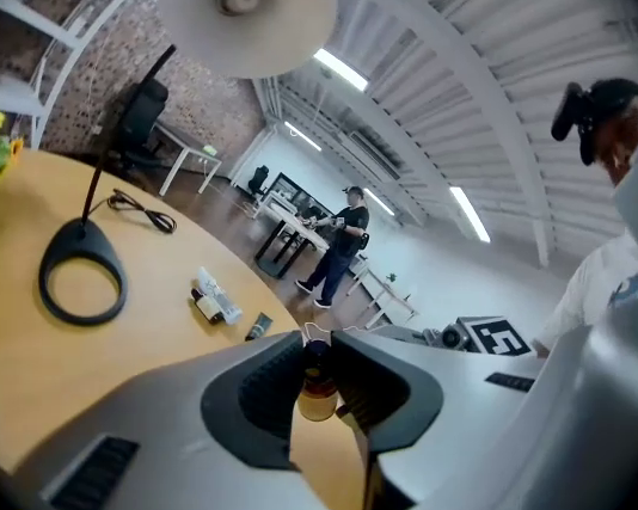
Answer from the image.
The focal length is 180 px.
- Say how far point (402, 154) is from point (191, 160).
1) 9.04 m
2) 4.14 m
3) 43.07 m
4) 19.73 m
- 2)
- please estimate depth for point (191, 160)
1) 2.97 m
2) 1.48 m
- 1)
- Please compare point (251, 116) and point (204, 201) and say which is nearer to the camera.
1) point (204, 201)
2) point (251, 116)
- 1)
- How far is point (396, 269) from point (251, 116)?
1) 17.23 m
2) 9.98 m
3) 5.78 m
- 3)
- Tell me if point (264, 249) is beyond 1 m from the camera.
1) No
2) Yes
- 2)
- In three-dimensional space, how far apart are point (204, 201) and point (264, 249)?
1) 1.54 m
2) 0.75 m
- 1)
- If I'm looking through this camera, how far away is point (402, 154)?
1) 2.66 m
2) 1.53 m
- 1)
